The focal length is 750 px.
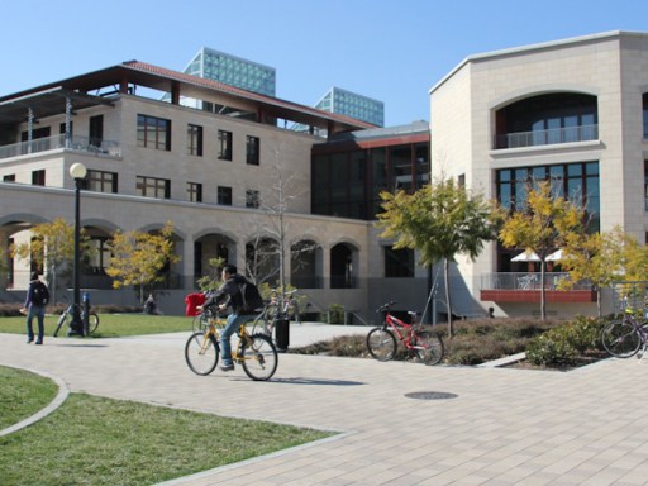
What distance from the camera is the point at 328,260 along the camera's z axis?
166ft

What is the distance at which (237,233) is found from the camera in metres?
45.5

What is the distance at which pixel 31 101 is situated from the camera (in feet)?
153

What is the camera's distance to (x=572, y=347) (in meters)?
14.0

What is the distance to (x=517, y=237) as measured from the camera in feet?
89.4

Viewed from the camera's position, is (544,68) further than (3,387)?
Yes

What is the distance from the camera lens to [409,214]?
19.8 m

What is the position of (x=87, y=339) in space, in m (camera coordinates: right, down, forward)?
(-6.15, 2.52, 19.64)

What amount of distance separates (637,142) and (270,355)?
113ft

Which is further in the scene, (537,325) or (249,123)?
(249,123)

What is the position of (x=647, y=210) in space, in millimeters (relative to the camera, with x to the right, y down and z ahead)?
(17790, -1775, 41500)

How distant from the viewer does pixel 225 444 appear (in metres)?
7.19

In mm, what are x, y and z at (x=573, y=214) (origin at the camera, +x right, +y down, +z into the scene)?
(9180, -1045, 27703)

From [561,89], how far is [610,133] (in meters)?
3.68

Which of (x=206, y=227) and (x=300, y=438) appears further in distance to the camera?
(x=206, y=227)

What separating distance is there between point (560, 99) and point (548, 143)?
287cm

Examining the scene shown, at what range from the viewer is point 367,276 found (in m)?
53.9

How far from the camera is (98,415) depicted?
8617 mm

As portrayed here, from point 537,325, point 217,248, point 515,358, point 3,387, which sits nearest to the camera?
point 3,387

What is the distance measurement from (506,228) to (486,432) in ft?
66.7

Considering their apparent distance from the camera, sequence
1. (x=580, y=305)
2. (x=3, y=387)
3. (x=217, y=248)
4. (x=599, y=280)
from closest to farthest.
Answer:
(x=3, y=387) → (x=599, y=280) → (x=580, y=305) → (x=217, y=248)

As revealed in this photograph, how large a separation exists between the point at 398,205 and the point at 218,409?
1185 cm

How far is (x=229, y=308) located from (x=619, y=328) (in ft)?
25.4
